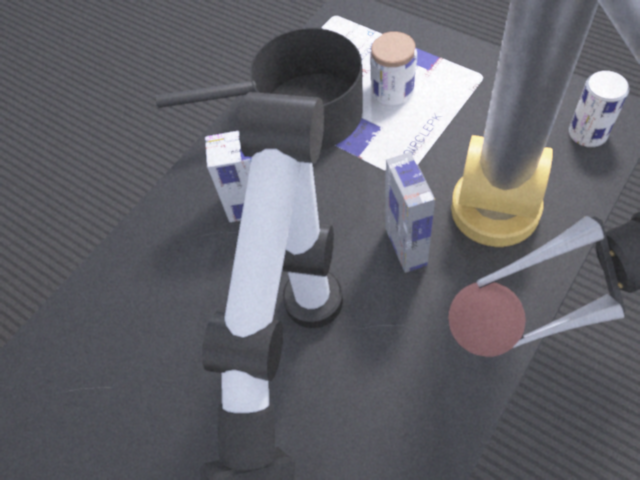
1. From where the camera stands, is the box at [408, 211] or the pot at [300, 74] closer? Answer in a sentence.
That would be the box.
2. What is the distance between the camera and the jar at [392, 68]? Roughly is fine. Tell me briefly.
111 centimetres from the camera.
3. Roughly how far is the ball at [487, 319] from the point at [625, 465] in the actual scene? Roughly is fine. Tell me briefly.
Somewhere around 124 centimetres.
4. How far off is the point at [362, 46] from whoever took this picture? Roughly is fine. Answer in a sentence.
It's 128 centimetres away.
